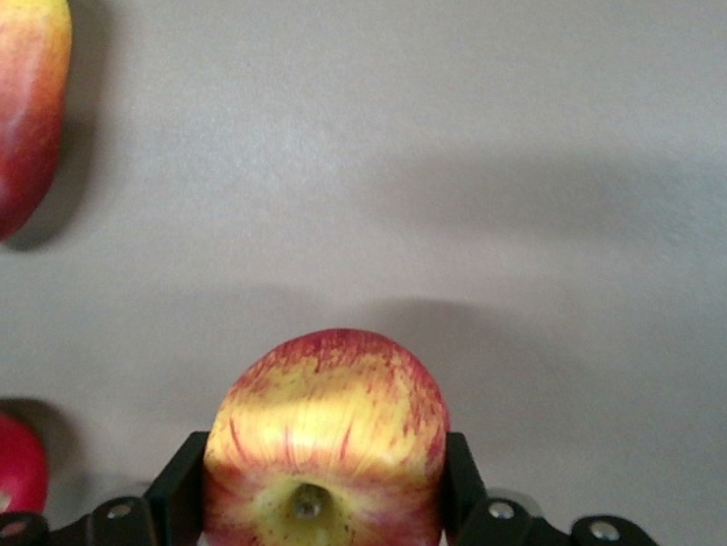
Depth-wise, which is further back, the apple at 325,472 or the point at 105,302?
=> The point at 105,302.
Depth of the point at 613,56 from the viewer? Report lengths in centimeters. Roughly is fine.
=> 20 centimeters.
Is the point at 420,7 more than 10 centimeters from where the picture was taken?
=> Yes.
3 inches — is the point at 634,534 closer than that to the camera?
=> No.
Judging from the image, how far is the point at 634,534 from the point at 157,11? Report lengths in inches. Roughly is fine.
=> 9 inches.
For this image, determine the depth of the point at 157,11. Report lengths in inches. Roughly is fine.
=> 9 inches.
